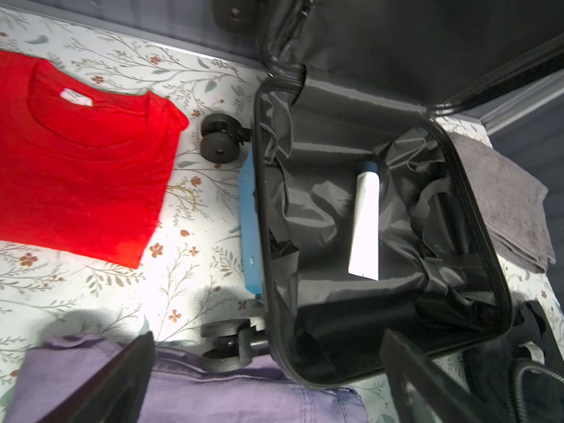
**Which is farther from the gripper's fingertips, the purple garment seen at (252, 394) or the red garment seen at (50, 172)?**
red garment

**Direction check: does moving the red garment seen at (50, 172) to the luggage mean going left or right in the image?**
right

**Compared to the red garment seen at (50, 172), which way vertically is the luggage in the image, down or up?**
up

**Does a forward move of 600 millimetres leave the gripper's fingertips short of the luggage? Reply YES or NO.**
NO

